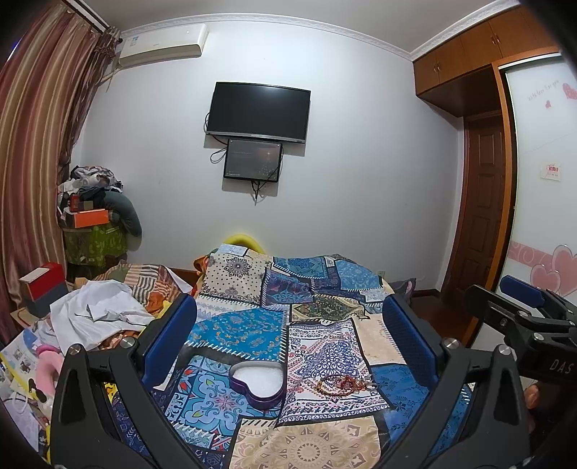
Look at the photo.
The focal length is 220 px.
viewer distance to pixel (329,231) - 1.75 metres.
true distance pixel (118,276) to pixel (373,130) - 2.08 metres.
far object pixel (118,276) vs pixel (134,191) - Pixel (134,191).
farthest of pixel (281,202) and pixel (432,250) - Pixel (432,250).
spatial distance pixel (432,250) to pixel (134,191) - 2.84 metres.
